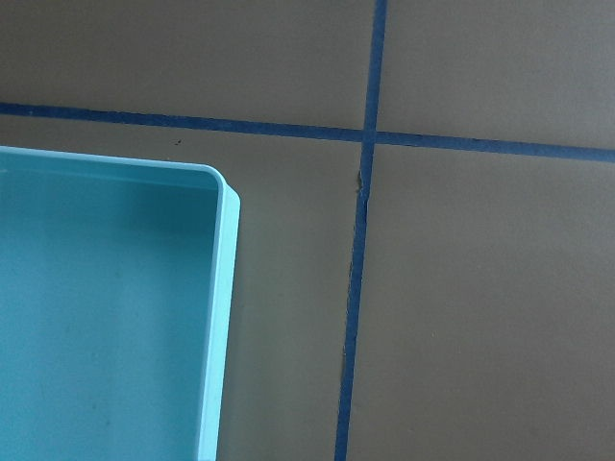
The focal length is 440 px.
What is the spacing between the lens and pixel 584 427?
37.6cm

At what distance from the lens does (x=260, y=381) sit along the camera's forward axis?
0.384 meters

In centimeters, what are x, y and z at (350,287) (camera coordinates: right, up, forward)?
(3.6, -5.0, 38.0)

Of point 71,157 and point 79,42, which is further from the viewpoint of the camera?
point 79,42

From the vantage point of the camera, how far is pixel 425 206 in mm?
376

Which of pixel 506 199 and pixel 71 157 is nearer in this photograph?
pixel 71 157

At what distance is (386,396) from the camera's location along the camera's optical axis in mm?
381

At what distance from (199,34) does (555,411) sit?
442 mm

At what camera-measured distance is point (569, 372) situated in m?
0.376

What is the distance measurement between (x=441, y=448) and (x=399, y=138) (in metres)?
0.267

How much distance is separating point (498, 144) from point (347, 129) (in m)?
0.127

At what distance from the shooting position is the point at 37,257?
384 mm

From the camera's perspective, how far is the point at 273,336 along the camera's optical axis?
382 mm

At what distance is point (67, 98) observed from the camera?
383 millimetres

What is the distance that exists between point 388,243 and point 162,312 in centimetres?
20.2

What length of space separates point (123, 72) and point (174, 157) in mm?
85

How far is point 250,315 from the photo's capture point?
383 mm

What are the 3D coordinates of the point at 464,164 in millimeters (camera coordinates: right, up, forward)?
(131, 54, 374)

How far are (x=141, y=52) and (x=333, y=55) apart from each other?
164 millimetres

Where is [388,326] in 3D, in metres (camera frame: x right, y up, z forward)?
(0.068, -0.083, 0.379)

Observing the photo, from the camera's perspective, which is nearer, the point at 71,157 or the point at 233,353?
the point at 71,157
